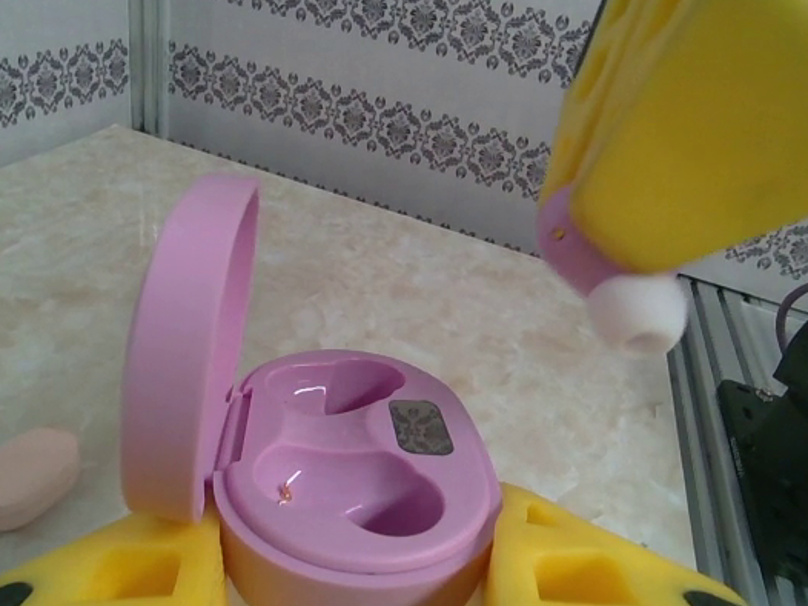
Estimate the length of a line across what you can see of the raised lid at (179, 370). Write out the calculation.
Physical size ≈ 4.4 cm
Opposite edges: (151, 513), (218, 175)
Size in the image = √((218 - 151)² + (513 - 175)²) = 345 px
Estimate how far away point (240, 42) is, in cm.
77.1
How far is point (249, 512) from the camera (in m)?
0.073
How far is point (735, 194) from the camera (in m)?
0.071
